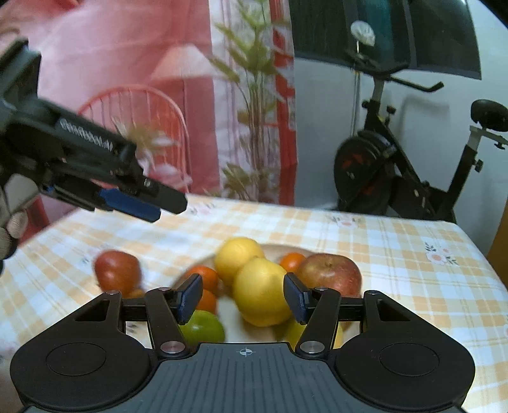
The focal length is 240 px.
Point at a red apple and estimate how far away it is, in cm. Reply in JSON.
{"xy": [117, 270], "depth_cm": 22.2}
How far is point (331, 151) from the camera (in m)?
1.445
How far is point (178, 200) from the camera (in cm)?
16.9
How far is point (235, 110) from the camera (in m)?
0.801
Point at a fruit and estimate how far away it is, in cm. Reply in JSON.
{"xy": [258, 293], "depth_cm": 18.5}
